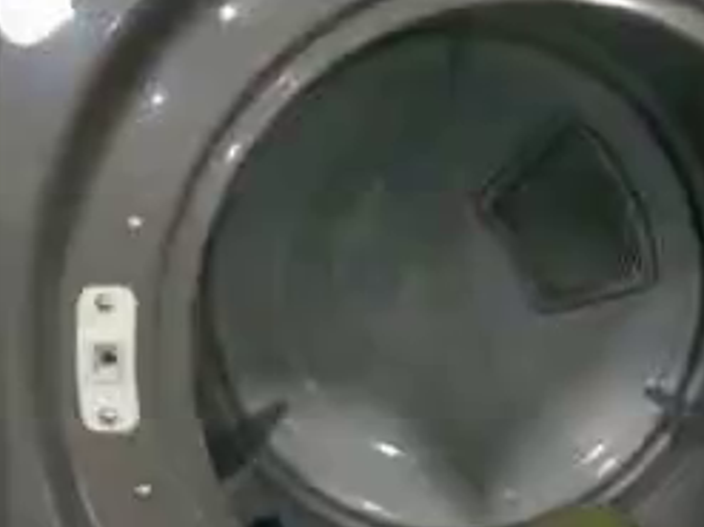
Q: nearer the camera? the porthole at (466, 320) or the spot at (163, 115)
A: The spot at (163, 115)
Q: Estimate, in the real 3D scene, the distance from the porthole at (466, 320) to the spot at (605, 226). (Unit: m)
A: 0.02 m
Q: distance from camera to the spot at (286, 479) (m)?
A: 0.10 m
